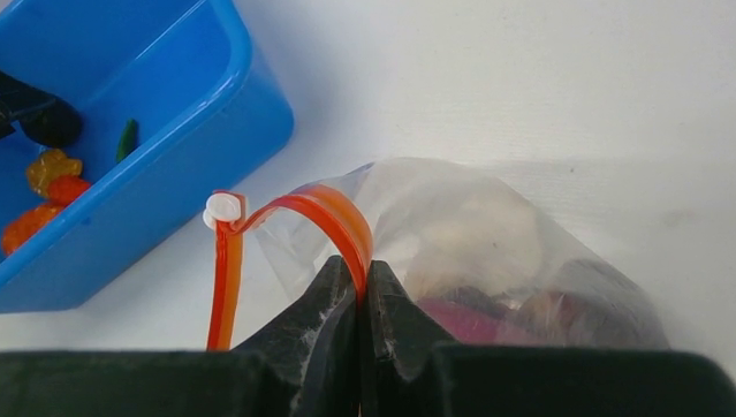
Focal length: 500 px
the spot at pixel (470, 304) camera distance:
13.6 in
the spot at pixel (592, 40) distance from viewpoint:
14.8 in
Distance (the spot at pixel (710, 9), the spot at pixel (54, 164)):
25.8 in
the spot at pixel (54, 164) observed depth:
22.6 in
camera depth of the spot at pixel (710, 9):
13.6 in
